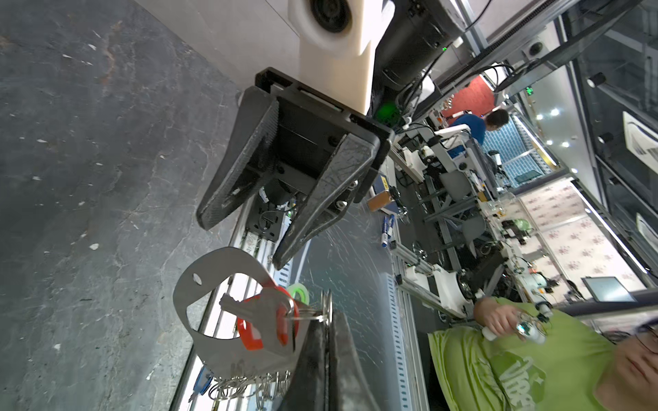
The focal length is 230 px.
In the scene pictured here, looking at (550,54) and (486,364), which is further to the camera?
(486,364)

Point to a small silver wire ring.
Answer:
[327, 306]

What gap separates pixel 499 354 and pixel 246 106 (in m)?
1.004

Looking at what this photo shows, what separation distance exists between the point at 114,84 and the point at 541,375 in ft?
3.906

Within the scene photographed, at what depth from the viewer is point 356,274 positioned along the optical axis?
602mm

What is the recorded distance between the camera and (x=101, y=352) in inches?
9.78

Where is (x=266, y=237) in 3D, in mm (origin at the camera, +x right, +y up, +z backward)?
(-122, -77, -449)

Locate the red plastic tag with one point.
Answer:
(251, 336)

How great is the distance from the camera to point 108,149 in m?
0.335

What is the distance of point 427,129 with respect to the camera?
703 millimetres

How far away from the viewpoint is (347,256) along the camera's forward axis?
60.8 centimetres

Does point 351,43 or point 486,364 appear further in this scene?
point 486,364

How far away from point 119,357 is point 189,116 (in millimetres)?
376

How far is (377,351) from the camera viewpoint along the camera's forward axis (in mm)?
534

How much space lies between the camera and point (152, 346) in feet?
0.912

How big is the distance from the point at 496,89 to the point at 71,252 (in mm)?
723

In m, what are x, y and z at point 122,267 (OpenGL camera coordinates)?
(-0.261, -0.086, -0.290)

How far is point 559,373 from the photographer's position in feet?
2.083

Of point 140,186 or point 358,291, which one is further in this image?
point 358,291
